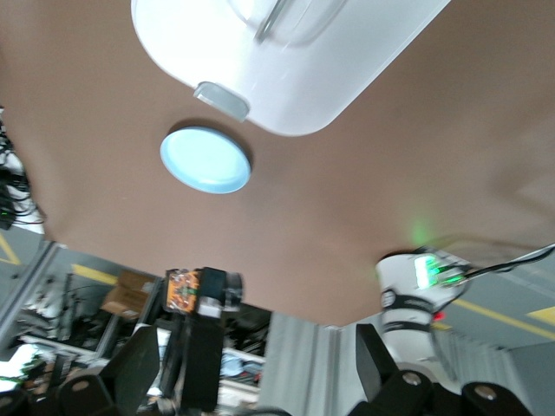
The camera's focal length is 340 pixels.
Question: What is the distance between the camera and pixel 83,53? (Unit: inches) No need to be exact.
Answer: 22 in

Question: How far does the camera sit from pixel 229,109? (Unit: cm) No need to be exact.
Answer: 40 cm

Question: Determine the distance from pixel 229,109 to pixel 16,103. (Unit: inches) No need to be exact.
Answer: 22 in

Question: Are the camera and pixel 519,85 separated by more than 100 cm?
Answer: No

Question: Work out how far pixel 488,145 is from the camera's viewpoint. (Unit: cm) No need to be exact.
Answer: 56 cm

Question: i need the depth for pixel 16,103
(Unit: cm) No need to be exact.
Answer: 67 cm

